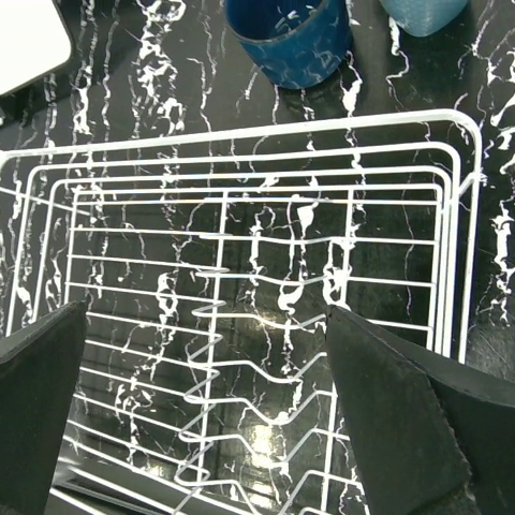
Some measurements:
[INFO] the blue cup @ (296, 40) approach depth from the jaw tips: 24.3cm
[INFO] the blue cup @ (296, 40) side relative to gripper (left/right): Right
